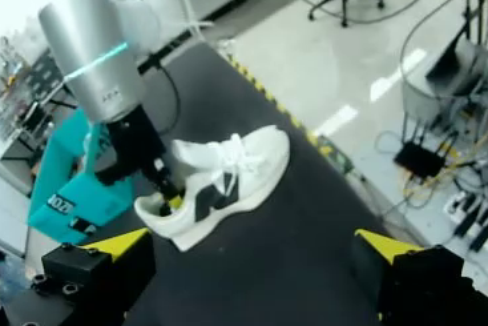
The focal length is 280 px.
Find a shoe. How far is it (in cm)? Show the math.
Position in the image: (237, 172)
Edges: (142, 220), (284, 133)
Size in the image = sqrt((284 - 142)^2 + (220 - 133)^2) = 167 px
Actual size: about 28.5 cm
Depth = focal length * actual size / size in the image = 280 * 28.5 / 167 = 47.8 cm
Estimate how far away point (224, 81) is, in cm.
78.7
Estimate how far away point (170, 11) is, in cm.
298.1
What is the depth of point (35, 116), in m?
2.206
